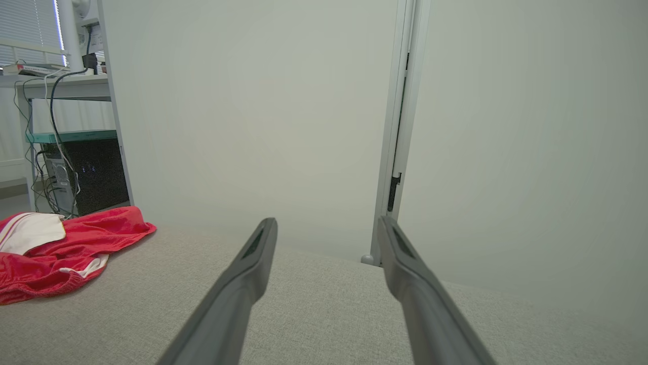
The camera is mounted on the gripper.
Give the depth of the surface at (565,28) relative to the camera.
49.0 cm
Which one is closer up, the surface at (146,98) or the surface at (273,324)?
the surface at (273,324)
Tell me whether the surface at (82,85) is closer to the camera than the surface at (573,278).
no
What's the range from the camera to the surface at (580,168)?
54.7 cm
